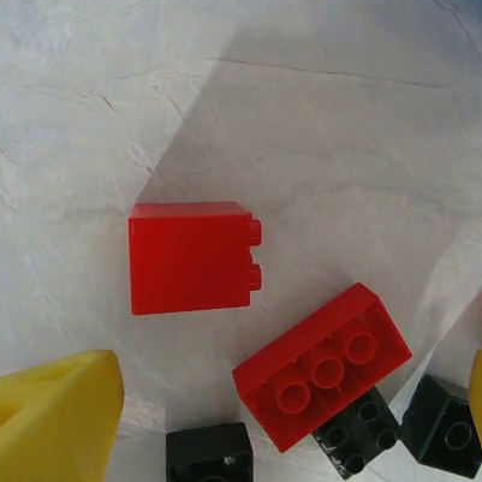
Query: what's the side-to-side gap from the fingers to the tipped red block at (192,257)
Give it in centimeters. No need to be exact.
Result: Left 3 cm.
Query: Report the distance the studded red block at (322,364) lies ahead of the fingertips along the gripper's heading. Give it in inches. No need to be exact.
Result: 3 in.
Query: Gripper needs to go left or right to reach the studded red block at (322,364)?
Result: Right.
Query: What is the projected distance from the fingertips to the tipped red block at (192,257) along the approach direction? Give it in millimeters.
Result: 60 mm.
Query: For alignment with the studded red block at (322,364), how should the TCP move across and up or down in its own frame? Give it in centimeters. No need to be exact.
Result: Right 1 cm, then down 7 cm.
